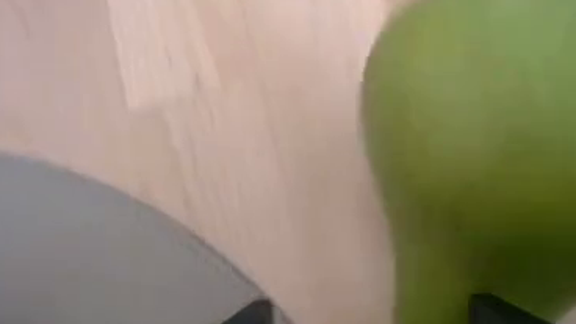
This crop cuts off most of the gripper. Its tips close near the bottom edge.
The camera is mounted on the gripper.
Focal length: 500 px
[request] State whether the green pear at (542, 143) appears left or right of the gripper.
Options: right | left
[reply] right
